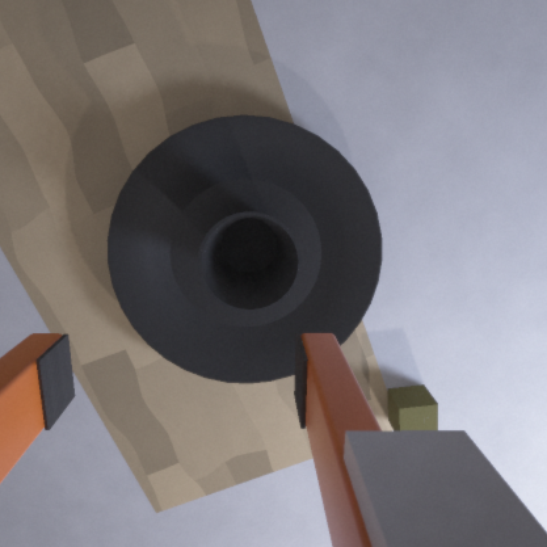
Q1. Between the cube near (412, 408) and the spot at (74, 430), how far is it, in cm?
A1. 36.9 cm

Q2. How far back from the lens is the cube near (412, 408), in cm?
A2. 47.3 cm

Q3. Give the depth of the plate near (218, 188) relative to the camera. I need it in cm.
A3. 43.9 cm

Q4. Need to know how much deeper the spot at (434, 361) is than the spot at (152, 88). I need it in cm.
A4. 9.0 cm

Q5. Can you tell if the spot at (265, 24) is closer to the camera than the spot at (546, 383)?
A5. yep

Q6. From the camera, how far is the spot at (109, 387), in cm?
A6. 49.2 cm

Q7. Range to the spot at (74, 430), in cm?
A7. 50.4 cm

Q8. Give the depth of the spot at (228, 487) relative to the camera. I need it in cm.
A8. 53.5 cm

